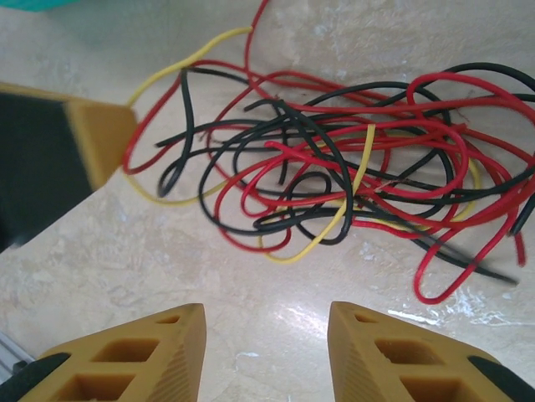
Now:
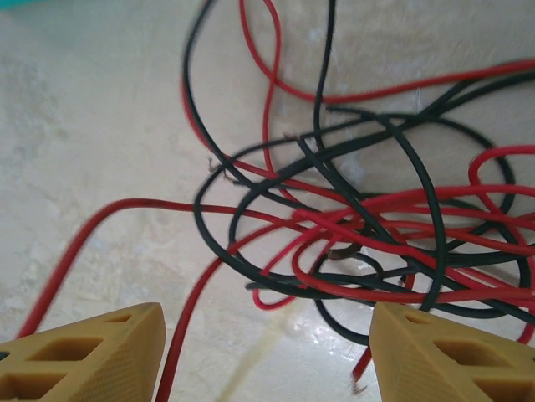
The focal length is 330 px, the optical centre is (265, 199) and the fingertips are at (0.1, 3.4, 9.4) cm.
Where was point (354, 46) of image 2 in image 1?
[352, 39]
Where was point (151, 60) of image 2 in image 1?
[177, 53]
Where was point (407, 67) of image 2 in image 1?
[395, 55]
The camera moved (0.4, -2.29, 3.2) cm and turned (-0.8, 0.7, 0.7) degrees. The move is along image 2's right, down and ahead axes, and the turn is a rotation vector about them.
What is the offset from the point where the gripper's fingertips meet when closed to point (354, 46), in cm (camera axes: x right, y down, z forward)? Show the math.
In image 1: (352, 39)
Lens distortion: small
Without the rotation = (352, 39) rotated by (0.8, -0.7, -0.7) degrees = (346, 33)
Disparity in y = 33 - 46 = -13 px
Pixels from centre = 33 - 199 = -166 px
Depth = (focal length * move down - pixels from centre * move ahead) / disparity = (330 * (-2.29) - (-166) * 3.2) / (-13) = (-755.7 - (-531.2)) / (-13) = -224.5 / (-13) = 17.3 cm
Right of the camera = (x - centre x) * depth / focal length = (354 - 265) * 17.3 / 330 = 4.7 cm
Down from the camera = (y - centre y) * depth / focal length = (46 - 199) * 17.3 / 330 = -8.0 cm
Offset = (right, down, depth) - fingertips = (4.7, -8.0, 17.3) - (0.1, 3.4, 9.4) = (4.6, -11.4, 7.9) cm
Between the fingers? no
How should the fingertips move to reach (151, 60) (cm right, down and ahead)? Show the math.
In image 1: (177, 53)
Lens distortion: small
Without the rotation = (177, 53) rotated by (0.8, -0.7, -0.7) degrees = (170, 48)
Disparity in x = 170 - 151 = 19 px
Pixels from centre = 170 - 265 = -95 px
Depth = (focal length * move right - pixels from centre * move ahead) / disparity = (330 * 0.4 - (-95) * 3.2) / 19 = (132 - (-304)) / 19 = 436 / 19 = 22.9 cm
Right of the camera = (x - centre x) * depth / focal length = (151 - 265) * 22.9 / 330 = -7.9 cm
Down from the camera = (y - centre y) * depth / focal length = (60 - 199) * 22.9 / 330 = -9.6 cm
Offset = (right, down, depth) - fingertips = (-7.9, -9.6, 22.9) - (0.1, 3.4, 9.4) = (-8.0, -13.0, 13.5) cm
Between the fingers? no
